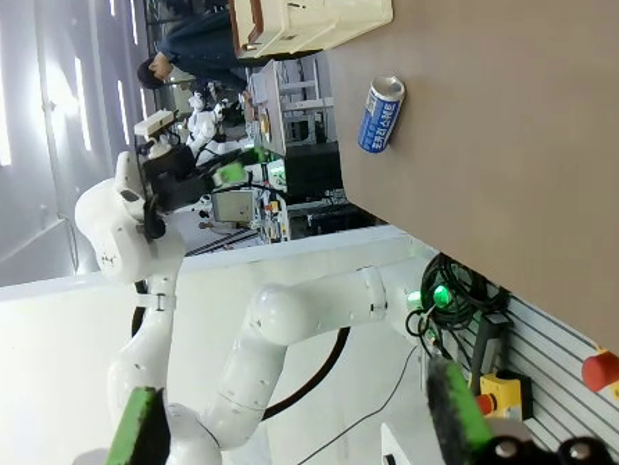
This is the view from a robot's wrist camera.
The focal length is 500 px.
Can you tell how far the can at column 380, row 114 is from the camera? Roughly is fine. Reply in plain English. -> From the lens, the can at column 380, row 114 is about 0.7 m away.
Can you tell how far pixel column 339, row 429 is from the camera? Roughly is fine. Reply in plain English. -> From the lens, pixel column 339, row 429 is about 2.1 m away.
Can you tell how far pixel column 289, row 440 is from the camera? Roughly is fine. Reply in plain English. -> From the lens, pixel column 289, row 440 is about 2.1 m away.
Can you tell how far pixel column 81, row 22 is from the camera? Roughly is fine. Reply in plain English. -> From the lens, pixel column 81, row 22 is about 4.7 m away.
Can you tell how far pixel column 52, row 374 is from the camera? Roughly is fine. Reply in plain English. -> From the lens, pixel column 52, row 374 is about 1.9 m away.
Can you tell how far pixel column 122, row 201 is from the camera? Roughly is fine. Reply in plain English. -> From the lens, pixel column 122, row 201 is about 0.7 m away.
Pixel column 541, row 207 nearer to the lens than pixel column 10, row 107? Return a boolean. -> True
